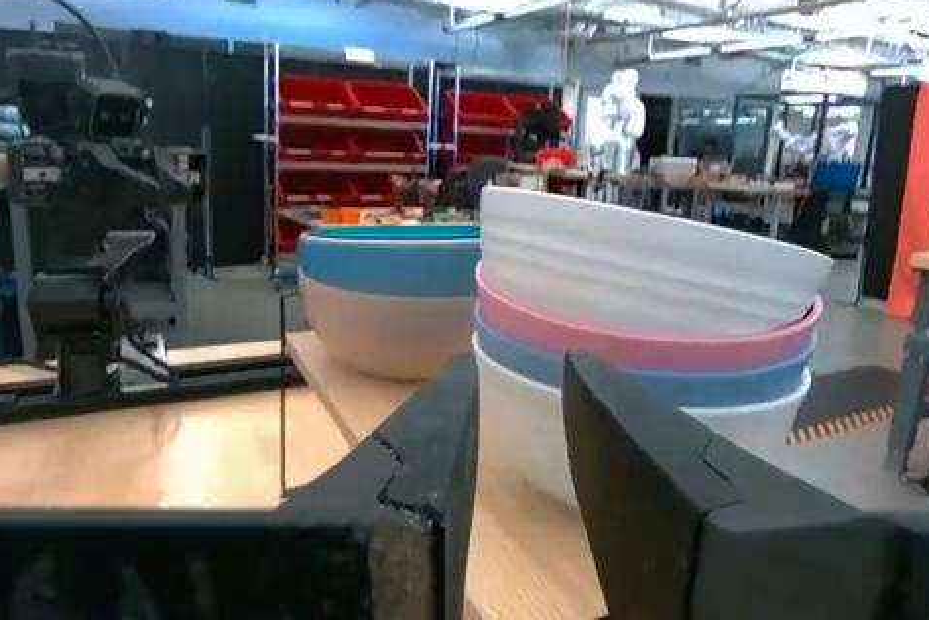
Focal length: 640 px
To shove the pink bowl at 630,351 toward the middle of the image, which side of it do you press on, right or left?
Answer:
Right.
Starting from the centre of the picture, which direction leads away from the top white bowl at 613,266, left or right?
Answer:
Left.
